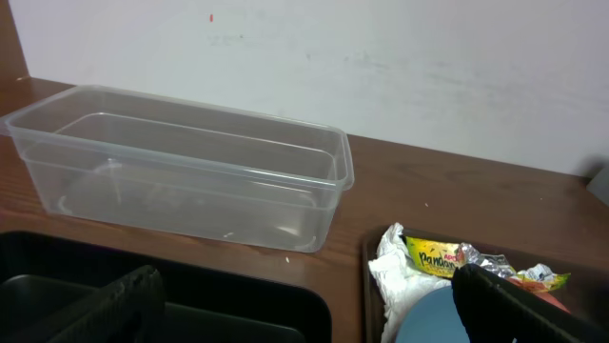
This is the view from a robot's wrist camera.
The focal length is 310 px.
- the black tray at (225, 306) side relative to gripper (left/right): Left
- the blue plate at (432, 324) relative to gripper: 107 mm right, 159 mm down, 107 mm forward
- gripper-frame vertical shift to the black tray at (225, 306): 138 mm down
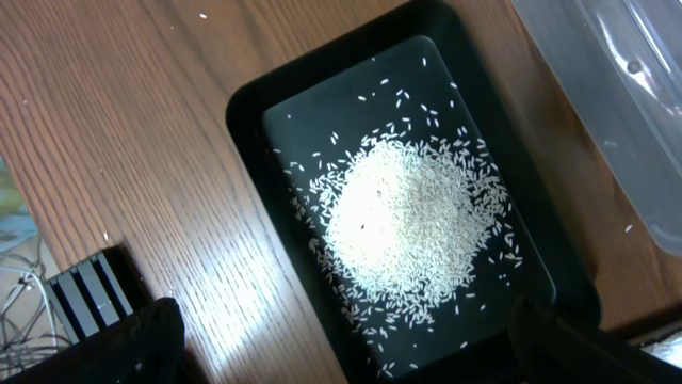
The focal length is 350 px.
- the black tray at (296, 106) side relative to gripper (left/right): Left
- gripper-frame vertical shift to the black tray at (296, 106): 10 mm up
